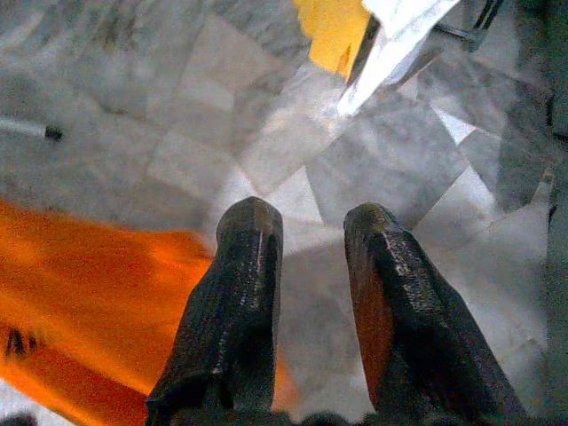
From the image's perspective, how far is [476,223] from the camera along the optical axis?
883mm

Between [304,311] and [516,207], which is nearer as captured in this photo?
[304,311]

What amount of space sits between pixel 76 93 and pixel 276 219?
106.6 centimetres

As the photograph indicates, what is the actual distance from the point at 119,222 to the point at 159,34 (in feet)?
2.093

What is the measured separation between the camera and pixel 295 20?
1.196 meters

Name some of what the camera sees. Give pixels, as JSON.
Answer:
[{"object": "orange shirt", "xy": [80, 284]}]

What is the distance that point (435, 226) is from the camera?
867 mm

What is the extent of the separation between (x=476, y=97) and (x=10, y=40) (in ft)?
4.503

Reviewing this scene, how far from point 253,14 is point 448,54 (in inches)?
26.08

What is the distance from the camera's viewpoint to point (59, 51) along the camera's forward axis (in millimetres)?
1010

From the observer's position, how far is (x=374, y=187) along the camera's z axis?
35.34 inches

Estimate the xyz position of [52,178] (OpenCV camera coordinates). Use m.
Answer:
(-0.552, -0.073, 0.838)

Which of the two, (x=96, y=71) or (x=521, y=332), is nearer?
(x=521, y=332)

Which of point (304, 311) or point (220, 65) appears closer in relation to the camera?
point (304, 311)

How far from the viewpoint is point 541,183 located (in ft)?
3.142

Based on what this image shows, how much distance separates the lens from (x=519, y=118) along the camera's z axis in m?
1.067

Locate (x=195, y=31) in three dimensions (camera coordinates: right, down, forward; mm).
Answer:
(-286, -560, 1118)

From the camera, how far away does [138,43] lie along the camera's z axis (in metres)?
1.060
